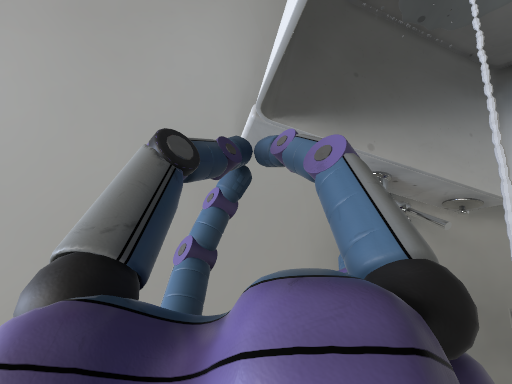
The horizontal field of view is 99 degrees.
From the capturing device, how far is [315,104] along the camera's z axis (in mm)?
364

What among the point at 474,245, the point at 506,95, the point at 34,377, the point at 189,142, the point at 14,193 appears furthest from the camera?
the point at 474,245

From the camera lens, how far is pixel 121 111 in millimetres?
402

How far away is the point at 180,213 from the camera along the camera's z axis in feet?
1.256

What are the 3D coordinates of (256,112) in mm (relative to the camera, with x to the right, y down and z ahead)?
(1, -122, 339)

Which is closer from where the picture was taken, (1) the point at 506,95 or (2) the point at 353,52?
(2) the point at 353,52

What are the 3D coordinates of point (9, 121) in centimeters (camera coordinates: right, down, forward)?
(-39.4, -11.3, 35.2)

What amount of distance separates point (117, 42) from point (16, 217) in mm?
360

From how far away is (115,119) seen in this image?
39.6cm

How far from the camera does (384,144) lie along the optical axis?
0.383 m

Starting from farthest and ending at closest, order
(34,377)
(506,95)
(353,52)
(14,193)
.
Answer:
1. (506,95)
2. (353,52)
3. (14,193)
4. (34,377)

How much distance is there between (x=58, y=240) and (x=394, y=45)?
68.8 centimetres

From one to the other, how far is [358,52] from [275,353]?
20.21 inches

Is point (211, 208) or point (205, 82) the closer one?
point (211, 208)

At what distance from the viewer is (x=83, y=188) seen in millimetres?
355

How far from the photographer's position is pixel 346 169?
0.268ft

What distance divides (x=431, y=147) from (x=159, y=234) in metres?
0.502

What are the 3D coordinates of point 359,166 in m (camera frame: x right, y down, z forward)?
(0.038, -0.009, 0.080)

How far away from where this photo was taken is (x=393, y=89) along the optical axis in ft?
1.363

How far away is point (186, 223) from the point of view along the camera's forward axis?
38.1cm

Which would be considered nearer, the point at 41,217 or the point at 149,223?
the point at 149,223

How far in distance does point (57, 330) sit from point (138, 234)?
0.086 ft

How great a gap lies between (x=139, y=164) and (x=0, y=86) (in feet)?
1.643
